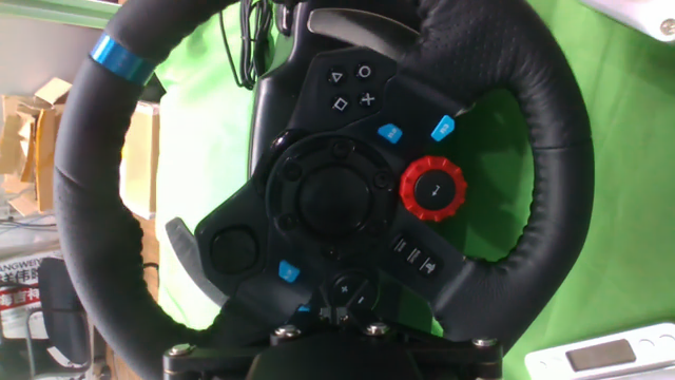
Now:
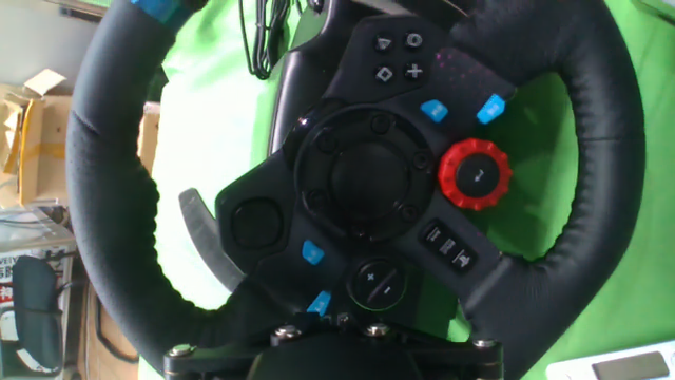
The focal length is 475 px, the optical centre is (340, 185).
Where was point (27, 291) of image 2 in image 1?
[54, 292]
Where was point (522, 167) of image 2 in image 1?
[495, 167]
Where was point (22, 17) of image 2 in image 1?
[26, 28]
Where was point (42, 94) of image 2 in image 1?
[52, 103]
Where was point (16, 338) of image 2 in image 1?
[46, 336]
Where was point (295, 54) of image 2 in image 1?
[267, 80]
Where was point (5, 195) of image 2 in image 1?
[24, 203]
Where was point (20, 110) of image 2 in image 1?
[32, 120]
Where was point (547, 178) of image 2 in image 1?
[518, 177]
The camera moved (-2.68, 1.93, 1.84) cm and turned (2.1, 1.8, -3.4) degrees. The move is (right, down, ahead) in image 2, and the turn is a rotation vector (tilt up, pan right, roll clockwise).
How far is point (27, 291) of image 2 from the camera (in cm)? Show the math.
Same point in image 1: (54, 292)
Lens distortion: small
Corrected for the turn = (54, 292) rotated by (-2.1, -1.8, 3.4) degrees = (24, 295)
Disparity in y = 295 - 291 = 4 px, too small to triangulate
Depth ~ 218.4 cm
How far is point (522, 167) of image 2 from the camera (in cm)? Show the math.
Same point in image 1: (495, 167)
Lens distortion: small
Corrected for the turn = (495, 167) rotated by (-2.1, -1.8, 3.4) degrees = (479, 193)
Disparity in x = 479 - 522 = -43 px
Pixels from centre = 479 - 340 = 139 px
Depth = (focal length * move right - pixels from centre * move ahead) / disparity = (475 * (-2.68) - 139 * 1.84) / (-43) = (-1273 - 255.76) / (-43) = -1528.76 / (-43) = 35.6 cm
